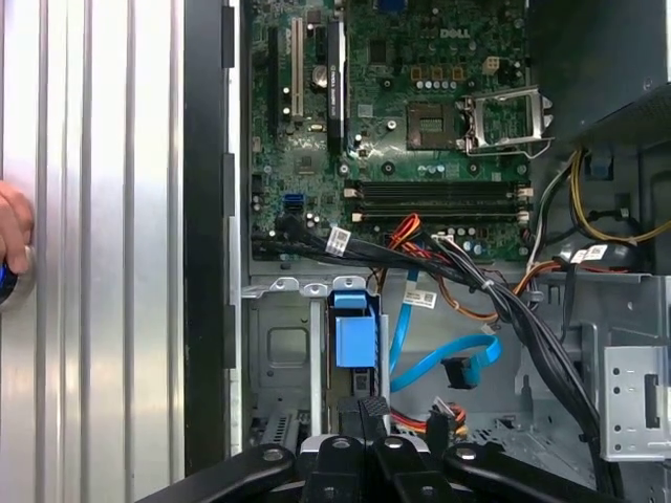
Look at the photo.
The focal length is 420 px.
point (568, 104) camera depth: 31.8 centimeters
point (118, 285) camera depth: 37.6 centimeters
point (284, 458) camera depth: 10.4 centimeters
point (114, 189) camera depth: 37.8 centimeters
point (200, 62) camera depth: 20.4 centimeters
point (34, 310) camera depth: 37.5 centimeters
